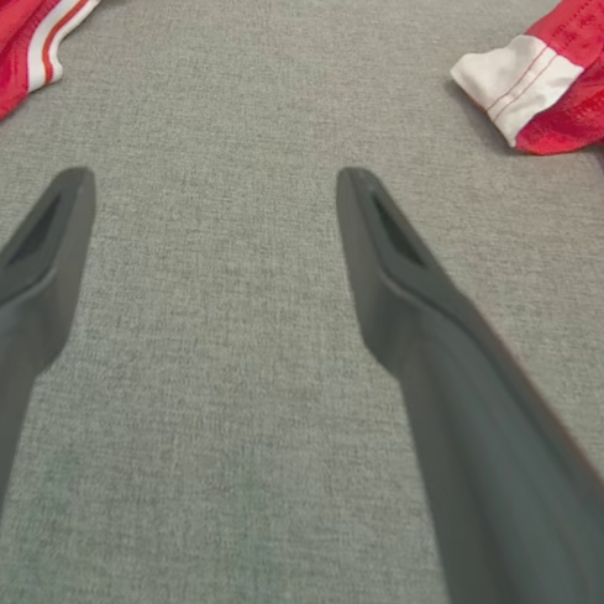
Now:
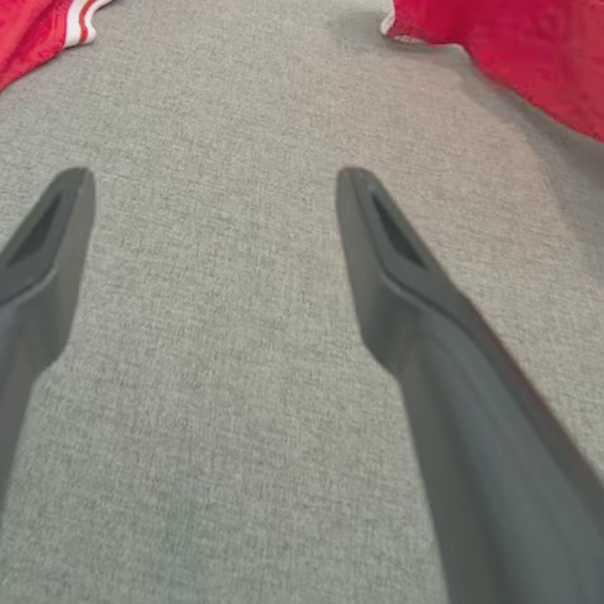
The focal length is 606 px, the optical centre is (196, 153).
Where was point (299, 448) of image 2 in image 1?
[355, 548]
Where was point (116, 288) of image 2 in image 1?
[118, 380]
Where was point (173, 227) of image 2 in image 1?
[175, 292]
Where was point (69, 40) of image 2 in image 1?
[33, 82]
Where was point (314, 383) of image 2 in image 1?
[361, 462]
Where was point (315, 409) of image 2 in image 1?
[367, 494]
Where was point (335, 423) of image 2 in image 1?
[392, 508]
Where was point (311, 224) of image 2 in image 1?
[332, 259]
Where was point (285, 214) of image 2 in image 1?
[301, 252]
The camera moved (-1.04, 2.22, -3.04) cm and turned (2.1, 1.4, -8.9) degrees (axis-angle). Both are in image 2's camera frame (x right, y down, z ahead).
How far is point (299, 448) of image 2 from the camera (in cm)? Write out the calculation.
In image 1: (355, 548)
Lens distortion: too large to triangulate
Depth by eye ≈ 17.6 cm
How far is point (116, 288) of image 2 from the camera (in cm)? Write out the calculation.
In image 1: (118, 380)
Lens distortion: small
Corrected for the turn = (118, 380) rotated by (-2.1, -1.4, 8.9) degrees = (65, 390)
Shift in y = 390 − 288 = 102 px
Pixels from centre = 390 − 153 = 237 px
Depth = (focal length × move down − pixels from centre × move ahead) ÷ shift = (606 × 2.22 − 237 × (-3.04)) ÷ 102 = (1345.32 − (-720.48)) ÷ 102 = 2065.8 ÷ 102 = 20.3 cm
